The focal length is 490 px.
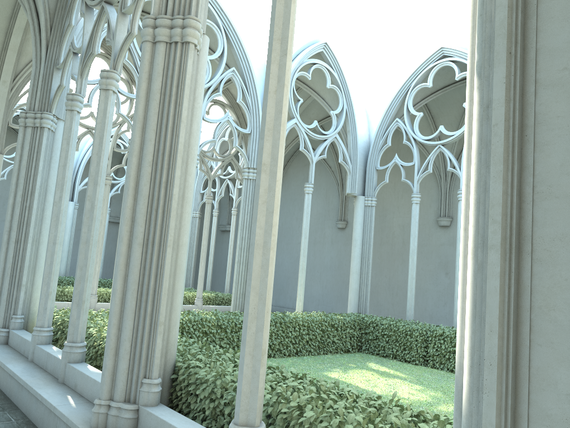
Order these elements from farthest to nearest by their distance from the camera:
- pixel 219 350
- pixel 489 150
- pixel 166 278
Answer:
pixel 219 350
pixel 166 278
pixel 489 150

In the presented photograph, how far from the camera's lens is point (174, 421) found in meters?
3.80

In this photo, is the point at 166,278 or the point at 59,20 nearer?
the point at 166,278

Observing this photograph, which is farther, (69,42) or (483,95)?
(69,42)

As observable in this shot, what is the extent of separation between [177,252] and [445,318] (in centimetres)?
1328

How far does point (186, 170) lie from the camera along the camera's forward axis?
471cm

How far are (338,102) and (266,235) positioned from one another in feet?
36.0

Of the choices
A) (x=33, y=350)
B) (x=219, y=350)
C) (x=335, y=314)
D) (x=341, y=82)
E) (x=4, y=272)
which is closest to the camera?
(x=219, y=350)

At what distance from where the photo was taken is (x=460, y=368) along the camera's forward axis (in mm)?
2123

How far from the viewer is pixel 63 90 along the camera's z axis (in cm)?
800

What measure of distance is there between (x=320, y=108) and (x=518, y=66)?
15425 mm

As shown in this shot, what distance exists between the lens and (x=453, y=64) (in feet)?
40.0

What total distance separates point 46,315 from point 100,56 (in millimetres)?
9311

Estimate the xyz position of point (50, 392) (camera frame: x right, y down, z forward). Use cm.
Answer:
(-246, 186, 517)

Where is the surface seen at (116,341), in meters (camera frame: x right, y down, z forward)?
(-1.47, 1.11, 4.29)

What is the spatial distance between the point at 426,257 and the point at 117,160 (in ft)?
55.6

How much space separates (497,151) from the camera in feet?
5.99

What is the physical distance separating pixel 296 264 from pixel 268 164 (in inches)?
728

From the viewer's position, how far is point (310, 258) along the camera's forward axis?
21.0 meters

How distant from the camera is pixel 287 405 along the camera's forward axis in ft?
11.5

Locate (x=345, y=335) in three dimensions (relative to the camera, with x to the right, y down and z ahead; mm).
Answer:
(1432, 2844, 11594)

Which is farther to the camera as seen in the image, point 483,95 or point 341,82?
point 341,82

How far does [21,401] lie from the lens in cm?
564
